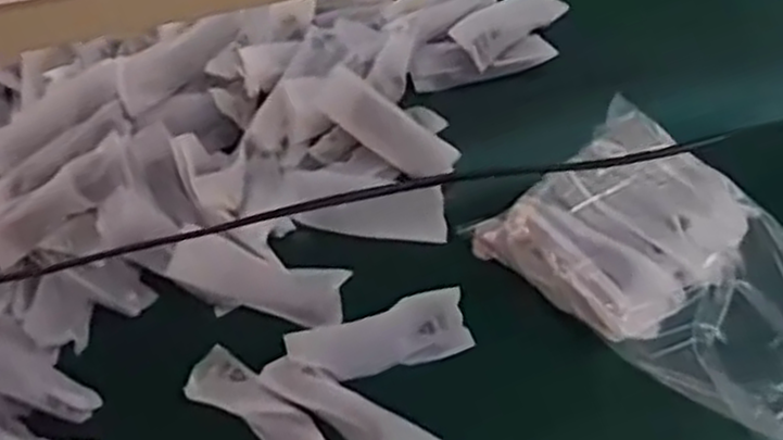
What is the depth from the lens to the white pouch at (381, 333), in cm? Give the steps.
Opposite edges: (289, 357), (461, 311)
True size across the view ≈ 15.1 cm
Size in the image = sqrt((461 - 289)^2 + (357 - 311)^2) = 178 px
Focal length ≈ 820 px
Distance = focal length * true size / size in the image = 820 * 15.1 / 178 = 69.6 cm
